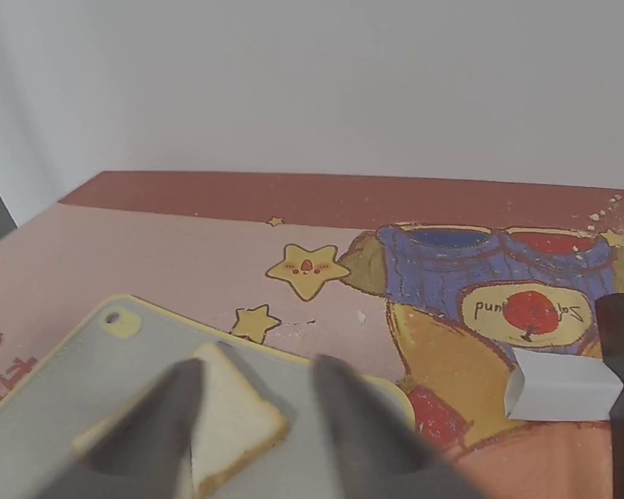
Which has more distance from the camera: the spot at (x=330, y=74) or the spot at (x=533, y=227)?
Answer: Probably the spot at (x=330, y=74).
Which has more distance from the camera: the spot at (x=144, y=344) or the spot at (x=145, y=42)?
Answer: Probably the spot at (x=145, y=42).
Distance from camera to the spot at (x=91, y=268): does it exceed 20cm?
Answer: yes
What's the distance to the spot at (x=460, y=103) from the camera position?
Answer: Estimated at 27.8cm.
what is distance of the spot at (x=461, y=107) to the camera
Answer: It's roughly 28.0cm from the lens.
